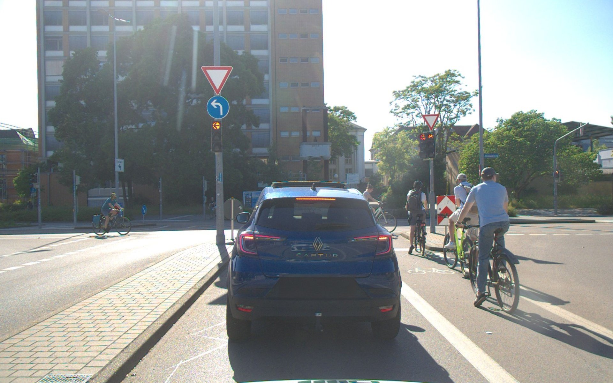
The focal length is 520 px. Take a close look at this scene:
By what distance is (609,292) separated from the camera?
25.9 ft

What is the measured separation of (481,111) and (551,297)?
64.2 ft

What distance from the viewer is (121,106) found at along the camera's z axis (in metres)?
50.0

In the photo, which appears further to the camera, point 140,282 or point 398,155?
point 398,155

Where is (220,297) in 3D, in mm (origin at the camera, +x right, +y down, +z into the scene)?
(-1299, 1495, 7387)

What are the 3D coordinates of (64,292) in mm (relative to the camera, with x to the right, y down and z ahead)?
(-3797, 1518, 7907)

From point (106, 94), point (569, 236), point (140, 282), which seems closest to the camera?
point (140, 282)

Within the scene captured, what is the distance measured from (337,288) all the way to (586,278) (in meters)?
6.41

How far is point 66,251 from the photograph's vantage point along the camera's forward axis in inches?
577

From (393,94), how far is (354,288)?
6538 cm

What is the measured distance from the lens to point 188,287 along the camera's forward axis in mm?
7597

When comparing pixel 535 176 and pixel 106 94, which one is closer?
pixel 535 176

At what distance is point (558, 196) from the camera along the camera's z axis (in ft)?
153

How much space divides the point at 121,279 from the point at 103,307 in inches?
76.7

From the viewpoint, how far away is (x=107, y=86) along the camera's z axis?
5081cm

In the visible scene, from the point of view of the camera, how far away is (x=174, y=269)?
30.4 feet

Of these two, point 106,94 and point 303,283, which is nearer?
point 303,283

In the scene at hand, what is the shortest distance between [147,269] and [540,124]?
41273mm

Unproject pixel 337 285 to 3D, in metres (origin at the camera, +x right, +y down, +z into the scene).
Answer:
(0.25, 0.88, 4.87)

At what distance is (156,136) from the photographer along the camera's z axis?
165 ft

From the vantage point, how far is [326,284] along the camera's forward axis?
4.86m

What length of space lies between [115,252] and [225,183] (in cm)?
3996

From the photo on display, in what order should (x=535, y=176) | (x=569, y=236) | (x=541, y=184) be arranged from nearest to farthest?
(x=569, y=236) → (x=535, y=176) → (x=541, y=184)
